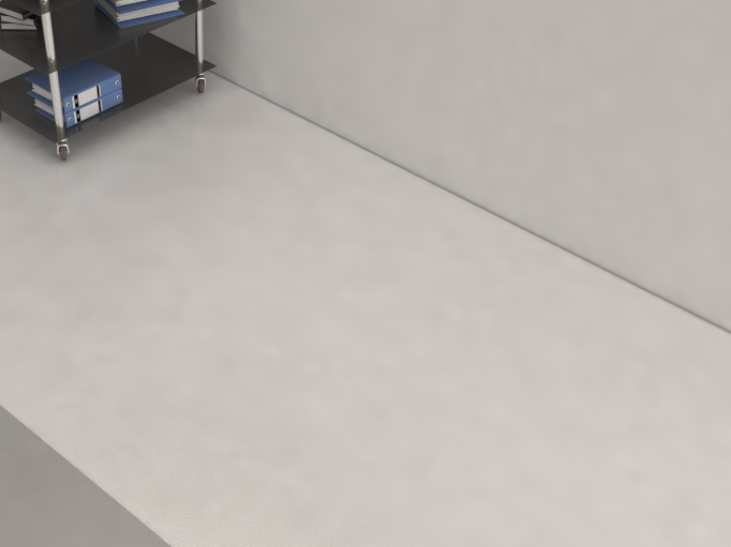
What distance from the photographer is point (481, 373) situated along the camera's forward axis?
11.2ft

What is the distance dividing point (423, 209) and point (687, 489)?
1618mm

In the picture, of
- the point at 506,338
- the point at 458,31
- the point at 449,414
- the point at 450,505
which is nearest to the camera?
the point at 450,505

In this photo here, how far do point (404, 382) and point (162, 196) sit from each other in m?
1.40

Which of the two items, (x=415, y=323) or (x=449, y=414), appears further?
(x=415, y=323)

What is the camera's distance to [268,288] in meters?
3.63

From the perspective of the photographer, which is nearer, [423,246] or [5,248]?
[5,248]

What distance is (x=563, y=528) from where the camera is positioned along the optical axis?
2.94 metres

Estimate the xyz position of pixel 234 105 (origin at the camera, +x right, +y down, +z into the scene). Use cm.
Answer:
(-64, -82, 462)

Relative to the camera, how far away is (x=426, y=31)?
3930 millimetres

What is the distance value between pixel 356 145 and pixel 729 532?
234 centimetres

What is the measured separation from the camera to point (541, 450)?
3165 mm

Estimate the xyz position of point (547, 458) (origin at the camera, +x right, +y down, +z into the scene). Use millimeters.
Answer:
(595, 609, 3141)

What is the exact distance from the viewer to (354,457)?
305 cm

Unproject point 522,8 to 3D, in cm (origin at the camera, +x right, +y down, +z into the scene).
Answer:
(58, -99, 361)

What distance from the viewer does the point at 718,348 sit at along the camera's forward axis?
365cm

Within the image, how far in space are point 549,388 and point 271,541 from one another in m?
1.17

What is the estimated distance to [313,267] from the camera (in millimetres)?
3758

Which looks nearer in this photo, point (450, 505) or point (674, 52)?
point (450, 505)

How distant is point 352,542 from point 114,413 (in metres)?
0.90

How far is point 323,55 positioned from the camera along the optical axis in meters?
4.33

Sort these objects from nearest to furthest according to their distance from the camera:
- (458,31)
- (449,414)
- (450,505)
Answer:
(450,505) < (449,414) < (458,31)

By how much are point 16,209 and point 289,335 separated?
51.8 inches
